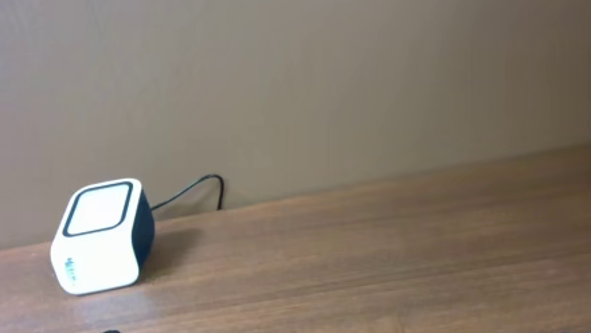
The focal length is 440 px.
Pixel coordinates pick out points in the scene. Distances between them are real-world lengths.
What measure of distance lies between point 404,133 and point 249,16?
0.258 m

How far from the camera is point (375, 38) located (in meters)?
0.568

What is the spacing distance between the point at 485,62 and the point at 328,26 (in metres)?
0.217

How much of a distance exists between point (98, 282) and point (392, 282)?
32.6cm

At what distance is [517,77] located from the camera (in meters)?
0.580

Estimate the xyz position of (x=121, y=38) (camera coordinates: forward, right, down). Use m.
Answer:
(0.577, -0.215, -0.159)

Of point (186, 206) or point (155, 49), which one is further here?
point (186, 206)

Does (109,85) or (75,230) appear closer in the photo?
(75,230)

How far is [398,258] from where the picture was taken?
1.452ft

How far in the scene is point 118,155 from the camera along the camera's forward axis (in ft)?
2.074

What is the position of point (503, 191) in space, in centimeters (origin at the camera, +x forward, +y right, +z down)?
(52.9, 26.4, 3.1)

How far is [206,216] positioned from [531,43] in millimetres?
509

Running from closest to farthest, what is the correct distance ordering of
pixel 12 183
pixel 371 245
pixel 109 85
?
pixel 371 245 < pixel 109 85 < pixel 12 183

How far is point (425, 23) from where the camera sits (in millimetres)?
560

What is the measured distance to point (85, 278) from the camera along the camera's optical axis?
498 millimetres

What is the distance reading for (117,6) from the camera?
56.3 centimetres

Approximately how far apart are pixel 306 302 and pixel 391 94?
0.317 m

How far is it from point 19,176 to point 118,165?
13.9 cm

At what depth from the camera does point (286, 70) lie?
0.586m

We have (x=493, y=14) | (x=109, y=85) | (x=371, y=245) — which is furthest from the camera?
(x=109, y=85)

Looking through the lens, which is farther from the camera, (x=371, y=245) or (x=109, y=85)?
(x=109, y=85)

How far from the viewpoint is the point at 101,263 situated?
49.3 centimetres

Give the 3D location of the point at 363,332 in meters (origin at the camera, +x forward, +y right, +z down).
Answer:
(0.353, 0.057, 0.139)
